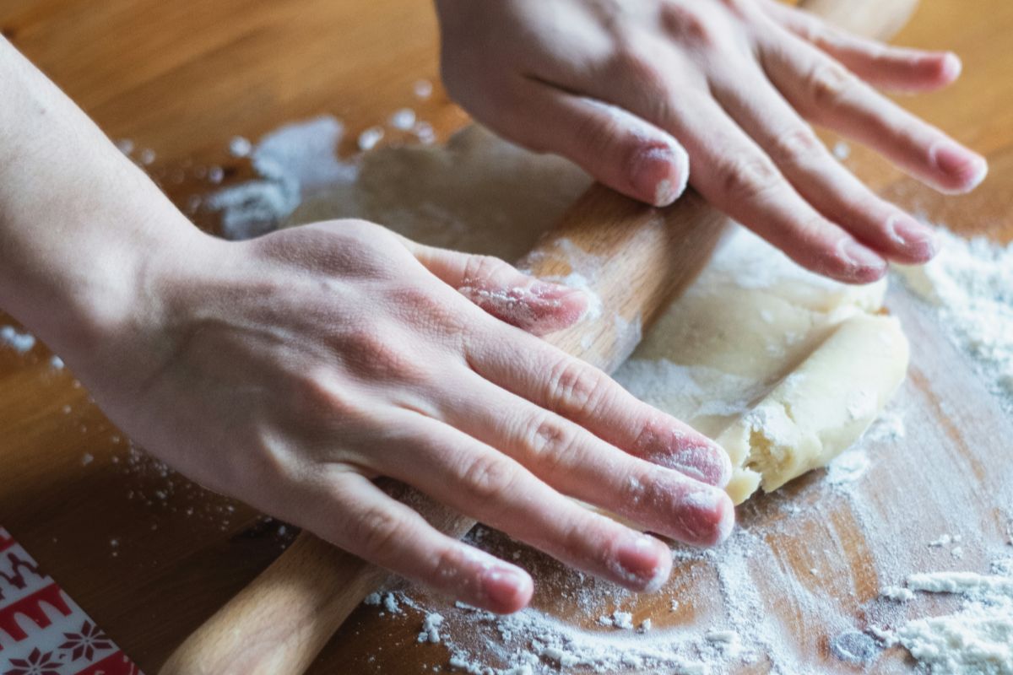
Q1. Guess how far the surface at 975,326 is from the lens.
A1. ~18.1 inches

Q2. Check whether the distance from the camera to the surface at 878,25 exceeds 43 inches. Return a boolean.
A2. false

Q3. Give me the depth of the dough located at 703,344.
A3. ~17.5 inches

Q4. Tell me the distance from the camera to the surface at 532,332.
A4. ~15.4 inches

